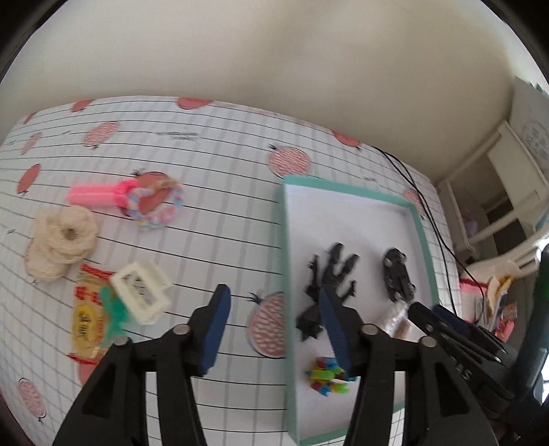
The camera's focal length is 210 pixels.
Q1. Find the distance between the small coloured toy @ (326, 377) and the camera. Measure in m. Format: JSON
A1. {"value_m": 0.147}

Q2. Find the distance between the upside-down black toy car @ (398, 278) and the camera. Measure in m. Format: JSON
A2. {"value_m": 0.220}

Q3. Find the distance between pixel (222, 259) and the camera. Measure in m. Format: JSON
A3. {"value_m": 0.206}

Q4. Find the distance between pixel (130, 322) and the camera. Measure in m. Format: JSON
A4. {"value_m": 0.155}

